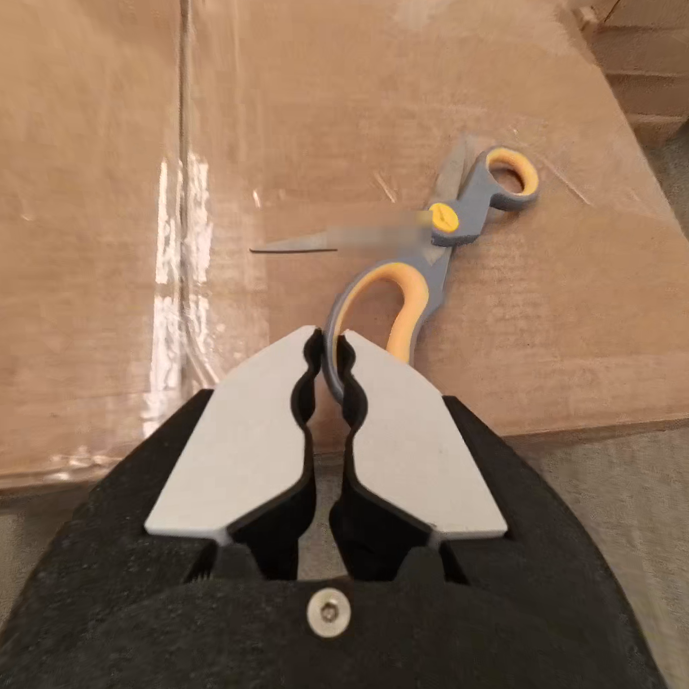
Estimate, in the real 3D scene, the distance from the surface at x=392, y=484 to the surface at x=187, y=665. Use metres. roughly 0.041 metres
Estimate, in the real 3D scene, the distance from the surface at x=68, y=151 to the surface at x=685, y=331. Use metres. roughly 0.377 metres
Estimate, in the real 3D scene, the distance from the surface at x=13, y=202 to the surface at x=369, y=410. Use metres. roughly 0.231 metres
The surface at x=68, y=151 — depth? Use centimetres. roughly 20.8 centimetres
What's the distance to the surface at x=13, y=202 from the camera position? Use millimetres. roughly 194 millimetres
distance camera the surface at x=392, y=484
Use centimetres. roughly 6.9 centimetres
